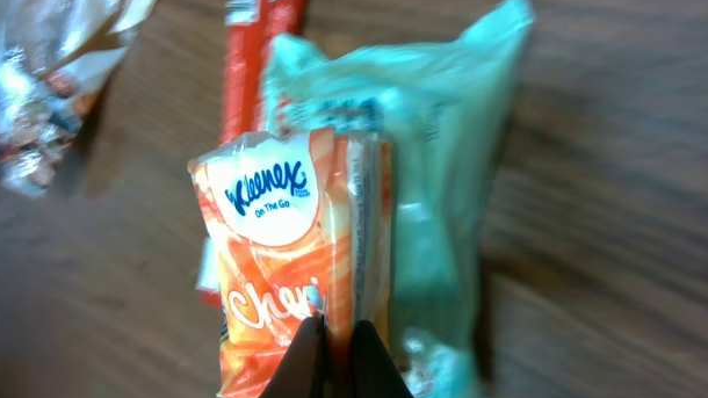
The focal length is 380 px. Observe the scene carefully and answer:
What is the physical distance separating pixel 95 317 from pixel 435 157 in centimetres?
21.9

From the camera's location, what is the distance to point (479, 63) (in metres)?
0.103

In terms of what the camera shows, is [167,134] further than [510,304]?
Yes

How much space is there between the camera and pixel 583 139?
10.5 centimetres

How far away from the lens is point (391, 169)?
104 mm

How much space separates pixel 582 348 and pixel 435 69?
0.091 metres

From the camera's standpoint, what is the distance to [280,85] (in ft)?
0.422

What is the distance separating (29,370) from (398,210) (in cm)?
30.3

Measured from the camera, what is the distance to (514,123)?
0.112 meters

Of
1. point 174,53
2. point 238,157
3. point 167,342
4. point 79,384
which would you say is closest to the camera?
point 238,157

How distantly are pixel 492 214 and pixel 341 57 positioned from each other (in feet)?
0.235

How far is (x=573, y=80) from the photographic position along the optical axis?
0.343 feet

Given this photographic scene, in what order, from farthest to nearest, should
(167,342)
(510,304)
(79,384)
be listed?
(79,384)
(167,342)
(510,304)

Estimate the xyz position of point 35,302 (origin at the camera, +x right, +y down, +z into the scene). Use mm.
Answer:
(-211, 69, 241)

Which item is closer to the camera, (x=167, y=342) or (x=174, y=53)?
(x=174, y=53)

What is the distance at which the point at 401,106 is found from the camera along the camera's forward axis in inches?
4.16

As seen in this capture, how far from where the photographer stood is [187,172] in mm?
170

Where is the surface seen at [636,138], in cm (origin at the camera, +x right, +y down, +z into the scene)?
(7.4, -1.6, 10.0)

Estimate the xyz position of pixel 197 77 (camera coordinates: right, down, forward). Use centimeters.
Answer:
(-6.8, -5.3, 16.2)

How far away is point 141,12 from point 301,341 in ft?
0.562

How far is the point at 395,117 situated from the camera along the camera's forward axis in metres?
0.105

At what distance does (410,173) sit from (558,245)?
0.048 metres

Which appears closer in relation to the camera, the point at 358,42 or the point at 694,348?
the point at 694,348
